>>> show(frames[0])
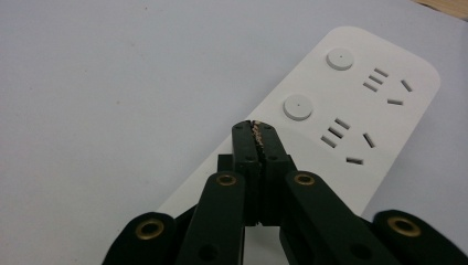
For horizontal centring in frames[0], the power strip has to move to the left.
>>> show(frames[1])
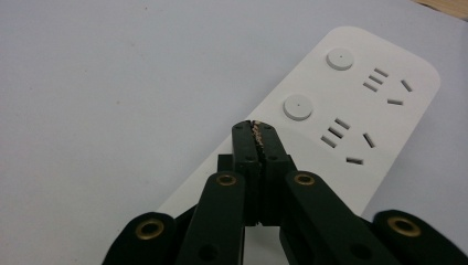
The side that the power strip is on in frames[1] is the right.
